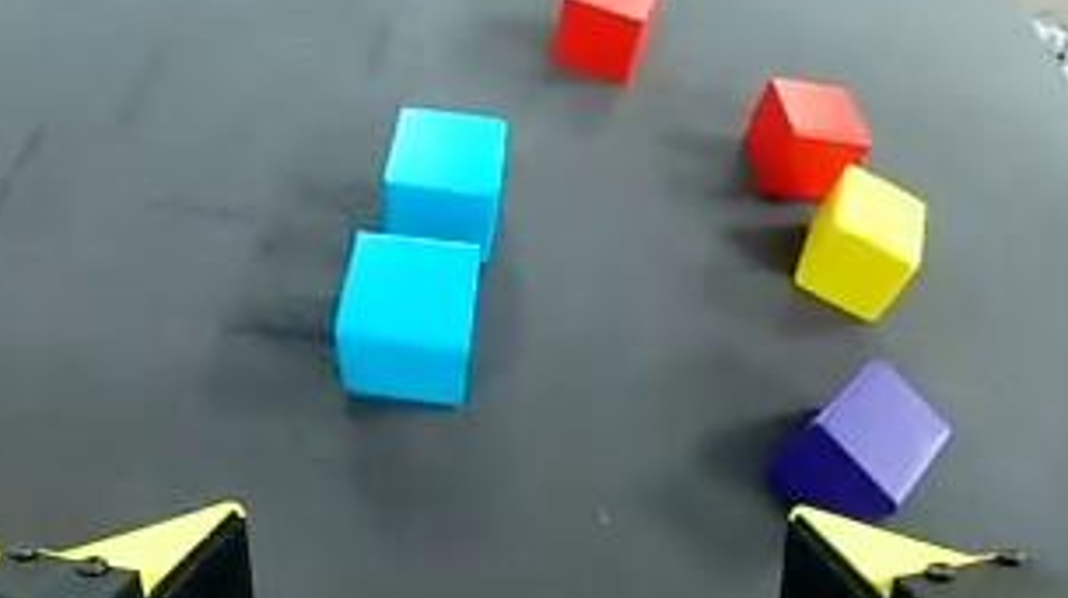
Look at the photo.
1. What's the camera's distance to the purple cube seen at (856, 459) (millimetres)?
153mm
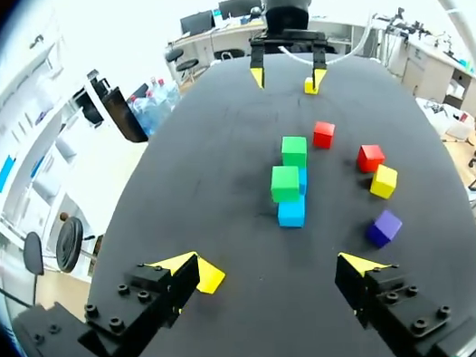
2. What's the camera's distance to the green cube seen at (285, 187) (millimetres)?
200mm
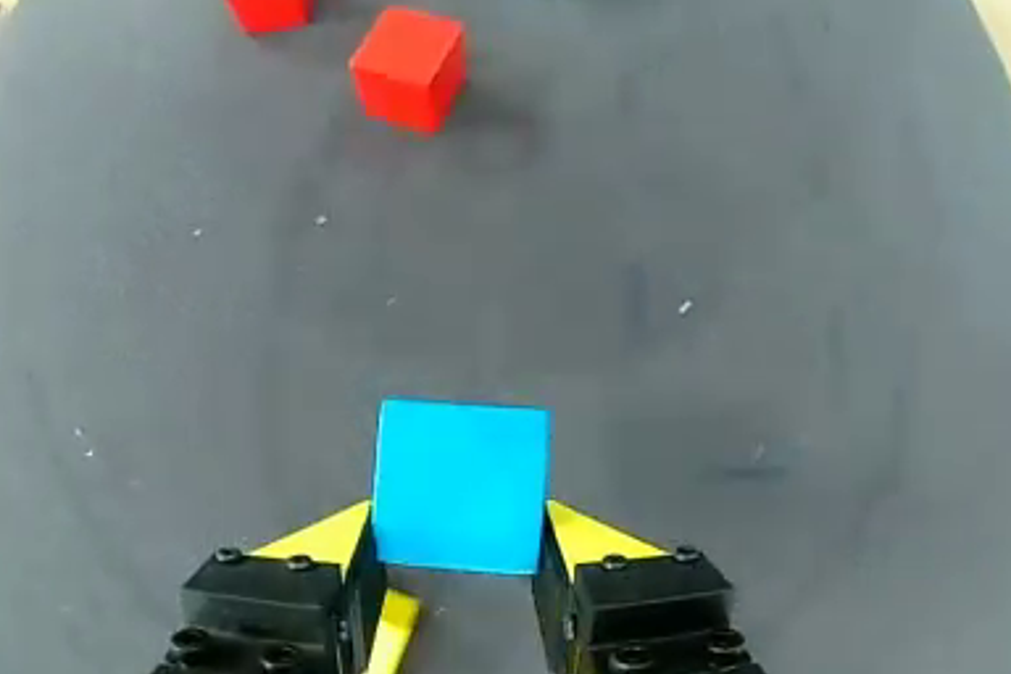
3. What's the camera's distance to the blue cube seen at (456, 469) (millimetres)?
88mm
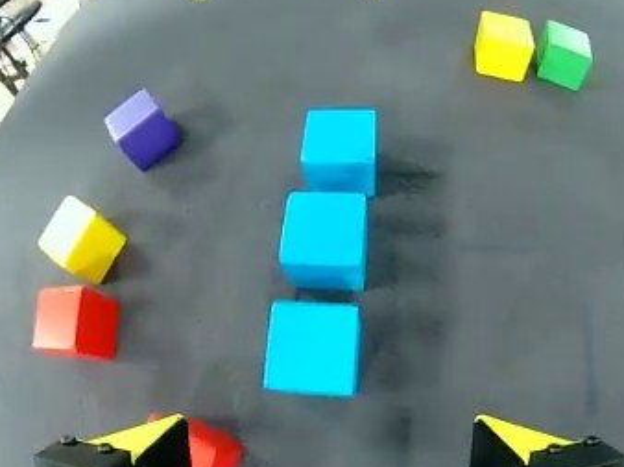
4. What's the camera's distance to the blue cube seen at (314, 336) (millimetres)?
128mm
